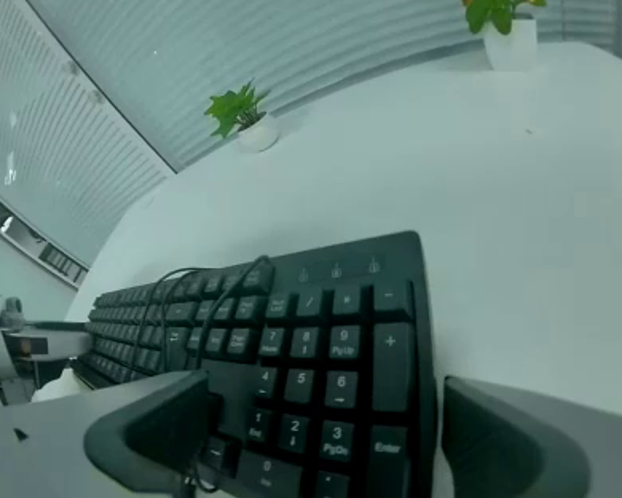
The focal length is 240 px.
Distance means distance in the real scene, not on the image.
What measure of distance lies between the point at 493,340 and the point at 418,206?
0.094 meters

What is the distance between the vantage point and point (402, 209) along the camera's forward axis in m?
0.157

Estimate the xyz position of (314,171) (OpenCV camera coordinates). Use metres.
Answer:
(0.004, -0.076, 0.232)

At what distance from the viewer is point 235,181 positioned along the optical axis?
315 mm

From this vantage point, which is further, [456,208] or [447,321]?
[456,208]

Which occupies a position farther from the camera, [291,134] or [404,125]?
[291,134]

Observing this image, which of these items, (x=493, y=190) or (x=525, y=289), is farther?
(x=493, y=190)

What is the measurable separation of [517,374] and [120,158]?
0.821 meters

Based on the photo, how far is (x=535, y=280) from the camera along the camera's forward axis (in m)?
0.093

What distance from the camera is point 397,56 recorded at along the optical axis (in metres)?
0.333

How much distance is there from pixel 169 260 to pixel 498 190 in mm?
345

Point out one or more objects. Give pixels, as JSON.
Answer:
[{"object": "cable", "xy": [227, 292]}]

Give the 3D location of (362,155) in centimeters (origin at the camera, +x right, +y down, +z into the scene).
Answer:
(4.6, -8.5, 20.9)

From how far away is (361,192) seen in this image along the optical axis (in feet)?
0.606

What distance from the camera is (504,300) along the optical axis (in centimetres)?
9.7

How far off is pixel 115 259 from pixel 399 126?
56.5cm

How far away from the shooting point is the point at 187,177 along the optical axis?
45.8cm

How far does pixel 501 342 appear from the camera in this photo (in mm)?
89
